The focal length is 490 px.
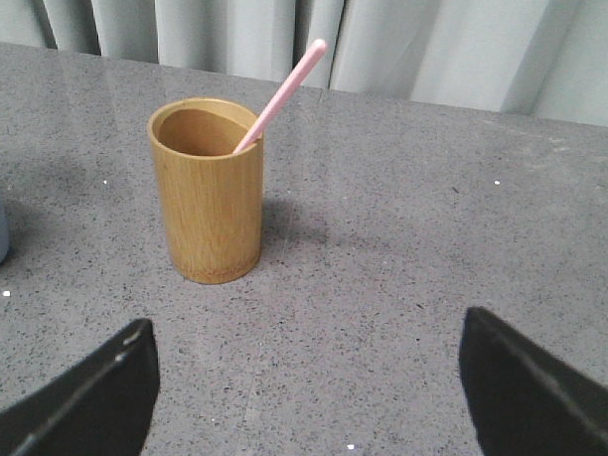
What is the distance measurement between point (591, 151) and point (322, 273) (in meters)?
0.412

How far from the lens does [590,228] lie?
1.654 feet

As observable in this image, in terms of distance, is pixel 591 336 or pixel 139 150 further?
pixel 139 150

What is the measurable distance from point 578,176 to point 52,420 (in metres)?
0.618

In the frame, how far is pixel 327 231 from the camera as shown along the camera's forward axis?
1.530ft

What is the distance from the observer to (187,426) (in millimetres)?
322

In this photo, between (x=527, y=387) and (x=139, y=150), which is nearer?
(x=527, y=387)

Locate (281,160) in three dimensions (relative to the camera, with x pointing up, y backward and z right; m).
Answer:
(0.076, -0.545, -0.025)

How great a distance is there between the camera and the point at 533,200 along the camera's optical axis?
530 mm

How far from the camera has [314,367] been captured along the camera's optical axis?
361 millimetres

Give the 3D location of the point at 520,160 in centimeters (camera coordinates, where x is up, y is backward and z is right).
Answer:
(8.1, -58.4, 25.8)

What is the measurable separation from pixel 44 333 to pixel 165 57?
1.462 feet

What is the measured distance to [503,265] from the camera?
454 millimetres

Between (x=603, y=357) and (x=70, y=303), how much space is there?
41.8 cm

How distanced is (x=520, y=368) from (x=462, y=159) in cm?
52.2

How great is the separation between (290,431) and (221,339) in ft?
0.282

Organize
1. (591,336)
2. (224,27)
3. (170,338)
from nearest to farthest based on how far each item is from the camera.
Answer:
(170,338) < (591,336) < (224,27)

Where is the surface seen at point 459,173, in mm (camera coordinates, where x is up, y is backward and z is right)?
(62, -556, 177)

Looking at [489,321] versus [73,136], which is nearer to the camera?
[489,321]

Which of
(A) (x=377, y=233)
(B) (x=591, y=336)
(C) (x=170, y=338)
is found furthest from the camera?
(A) (x=377, y=233)

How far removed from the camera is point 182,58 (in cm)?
67.7

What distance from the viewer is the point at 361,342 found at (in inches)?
14.94

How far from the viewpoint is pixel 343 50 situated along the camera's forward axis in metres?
0.640
